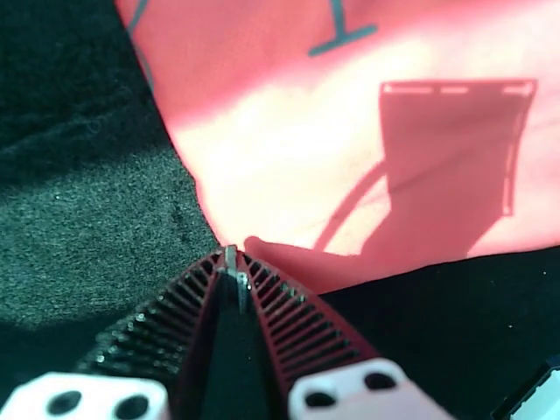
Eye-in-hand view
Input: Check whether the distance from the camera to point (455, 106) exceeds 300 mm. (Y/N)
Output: N
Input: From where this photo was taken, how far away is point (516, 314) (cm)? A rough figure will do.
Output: 19 cm
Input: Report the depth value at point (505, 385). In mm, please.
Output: 207 mm
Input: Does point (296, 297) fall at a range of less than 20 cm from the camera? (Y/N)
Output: Y
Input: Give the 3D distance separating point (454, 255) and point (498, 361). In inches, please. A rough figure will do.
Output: 3 in
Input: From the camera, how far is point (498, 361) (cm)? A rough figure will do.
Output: 20 cm
